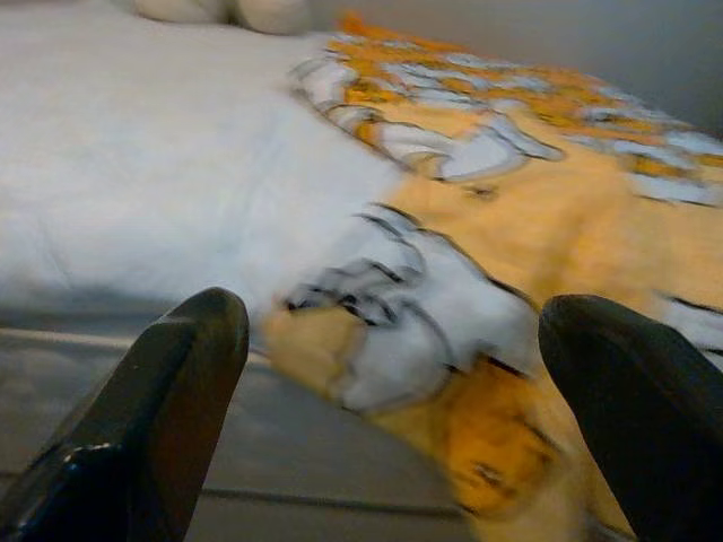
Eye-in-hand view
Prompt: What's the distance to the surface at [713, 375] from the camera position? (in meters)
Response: 0.067 m.

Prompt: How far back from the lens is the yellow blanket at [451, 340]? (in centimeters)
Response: 40.7 cm.

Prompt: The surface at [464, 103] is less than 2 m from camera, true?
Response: Yes.

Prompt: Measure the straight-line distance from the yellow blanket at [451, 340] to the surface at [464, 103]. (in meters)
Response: 0.600 m.

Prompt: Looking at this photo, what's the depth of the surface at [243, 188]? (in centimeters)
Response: 53.3 cm.

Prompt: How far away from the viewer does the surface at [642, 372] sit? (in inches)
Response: 2.7 in.

